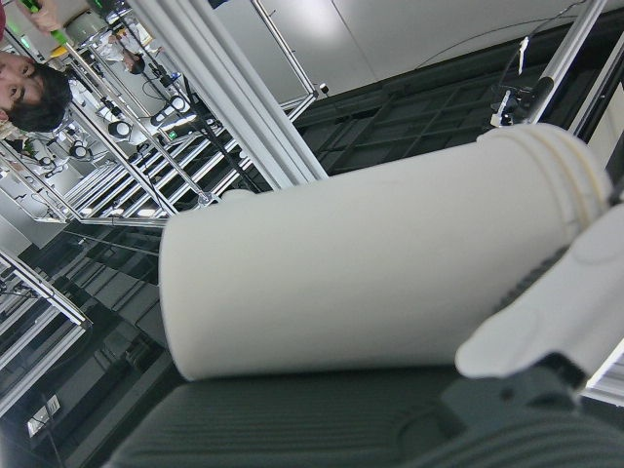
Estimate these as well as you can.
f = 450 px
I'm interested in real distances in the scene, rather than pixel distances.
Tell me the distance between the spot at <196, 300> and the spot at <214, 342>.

12 millimeters

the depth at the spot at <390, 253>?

111 millimeters

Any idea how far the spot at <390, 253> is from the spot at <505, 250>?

27 millimeters

